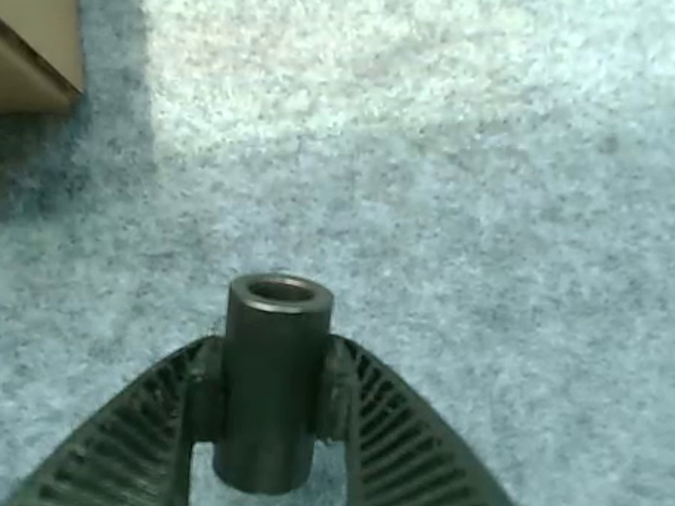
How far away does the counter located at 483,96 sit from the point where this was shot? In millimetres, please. about 152 millimetres
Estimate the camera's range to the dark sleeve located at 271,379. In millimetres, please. about 113 millimetres
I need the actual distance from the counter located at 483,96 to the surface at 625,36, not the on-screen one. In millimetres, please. about 35 millimetres
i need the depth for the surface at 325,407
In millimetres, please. about 115 millimetres
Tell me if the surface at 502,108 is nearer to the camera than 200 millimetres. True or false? true
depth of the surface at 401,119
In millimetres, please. about 151 millimetres
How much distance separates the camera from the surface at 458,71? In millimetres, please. about 152 millimetres
